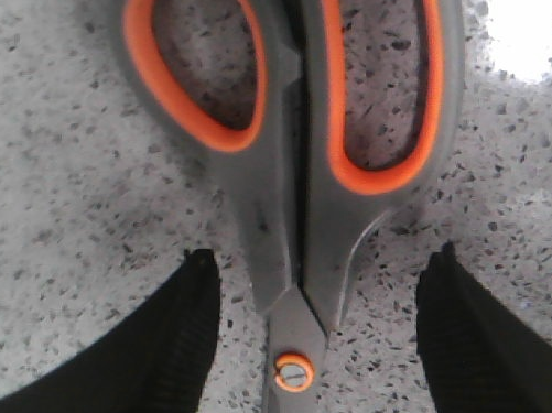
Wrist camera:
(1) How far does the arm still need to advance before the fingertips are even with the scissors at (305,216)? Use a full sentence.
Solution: To be level with the scissors at (305,216), the gripper must still advance 18 millimeters.
